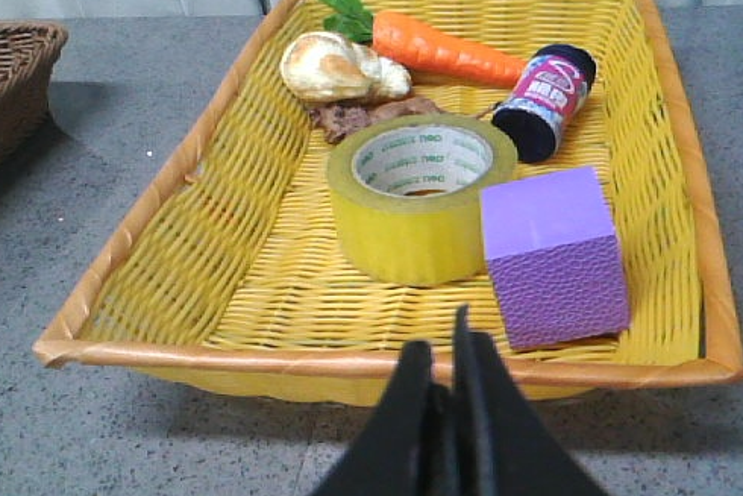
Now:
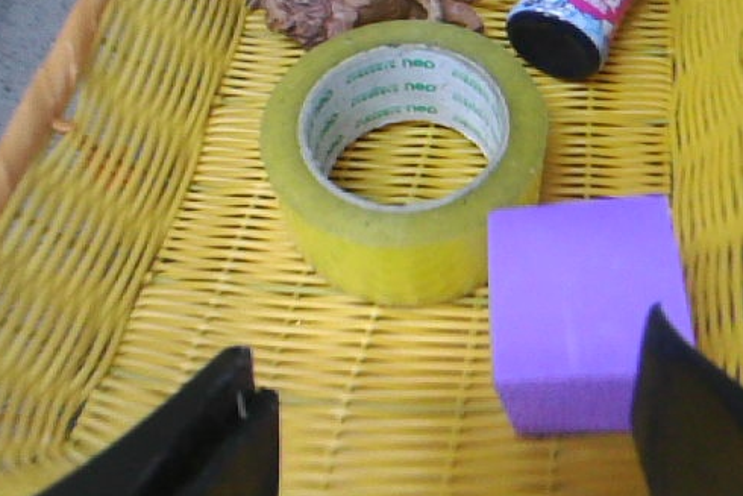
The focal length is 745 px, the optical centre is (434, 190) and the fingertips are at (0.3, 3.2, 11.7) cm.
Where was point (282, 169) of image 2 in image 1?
[340, 183]
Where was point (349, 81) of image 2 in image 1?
[384, 149]
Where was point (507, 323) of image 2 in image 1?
[495, 233]
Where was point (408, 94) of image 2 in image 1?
[424, 166]
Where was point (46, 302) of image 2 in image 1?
[177, 275]
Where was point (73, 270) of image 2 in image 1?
[194, 263]
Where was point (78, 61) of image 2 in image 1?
[202, 146]
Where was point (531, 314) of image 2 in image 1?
[509, 226]
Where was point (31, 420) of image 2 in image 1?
[164, 344]
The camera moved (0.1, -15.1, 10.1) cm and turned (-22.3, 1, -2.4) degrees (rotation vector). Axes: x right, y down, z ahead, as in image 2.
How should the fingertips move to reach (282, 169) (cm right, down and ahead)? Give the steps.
In image 1: (340, 183)
Lens distortion: small
Corrected for the turn = (340, 183) rotated by (22.3, -1, 2.4) degrees = (325, -129)
Disparity in y = -129 - 169 = -298 px
Pixels from centre = -129 - 190 = -319 px
Depth = (focal length * move down - pixels from centre * move ahead) / disparity = (745 * (-15.1) - (-319) * 10.1) / (-298) = (-11249.5 - (-3221.9)) / (-298) = -8027.6 / (-298) = 26.9 cm
Right of the camera = (x - centre x) * depth / focal length = (282 - 434) * 26.9 / 745 = -5.5 cm
Down from the camera = (y - centre y) * depth / focal length = (169 - 190) * 26.9 / 745 = -0.8 cm
Offset = (right, down, depth) - fingertips = (-5.5, -0.8, 26.9) - (0.3, 3.2, 11.7) = (-5.8, -4.0, 15.2) cm
Is that point where the fingertips would close? no
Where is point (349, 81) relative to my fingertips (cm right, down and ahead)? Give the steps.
In image 1: (384, 149)
Lens distortion: small
Corrected for the turn = (384, 149) rotated by (22.3, -1, 2.4) degrees = (373, -167)
Disparity in y = -167 - 81 = -248 px
Pixels from centre = -167 - 190 = -357 px
Depth = (focal length * move down - pixels from centre * move ahead) / disparity = (745 * (-15.1) - (-357) * 10.1) / (-248) = (-11249.5 - (-3605.7)) / (-248) = -7643.8 / (-248) = 30.8 cm
Right of the camera = (x - centre x) * depth / focal length = (349 - 434) * 30.8 / 745 = -3.5 cm
Down from the camera = (y - centre y) * depth / focal length = (81 - 190) * 30.8 / 745 = -4.5 cm
Offset = (right, down, depth) - fingertips = (-3.5, -4.5, 30.8) - (0.3, 3.2, 11.7) = (-3.8, -7.7, 19.1) cm
Is that point where the fingertips would close? no
